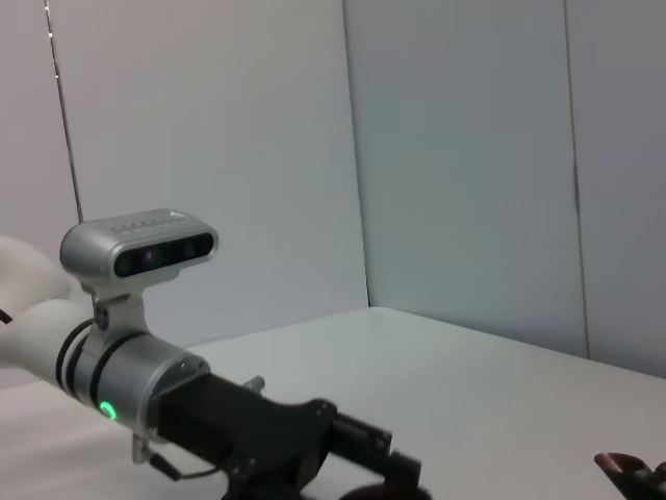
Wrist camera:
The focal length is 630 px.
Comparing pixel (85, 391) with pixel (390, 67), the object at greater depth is pixel (390, 67).
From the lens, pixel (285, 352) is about 80.0 centimeters away.
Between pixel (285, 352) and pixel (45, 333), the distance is 40.9 centimeters.
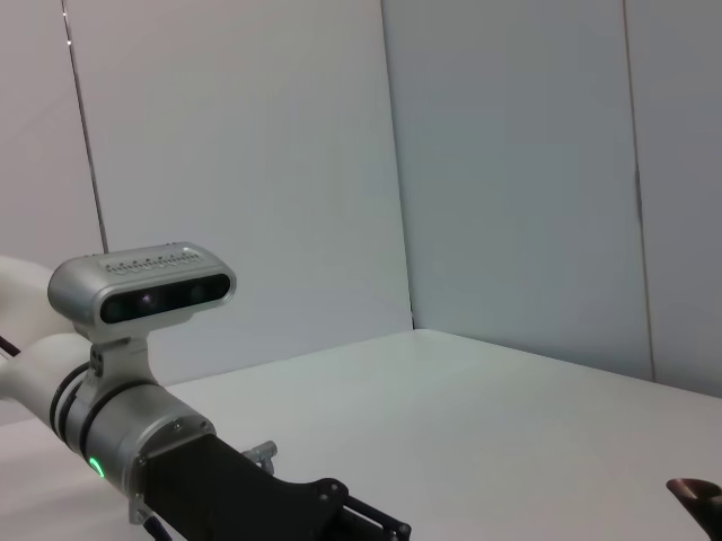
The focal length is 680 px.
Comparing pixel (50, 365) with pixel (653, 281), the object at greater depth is pixel (653, 281).
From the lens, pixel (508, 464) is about 51.7 centimeters away.
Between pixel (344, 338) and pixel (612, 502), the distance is 55.9 centimeters.
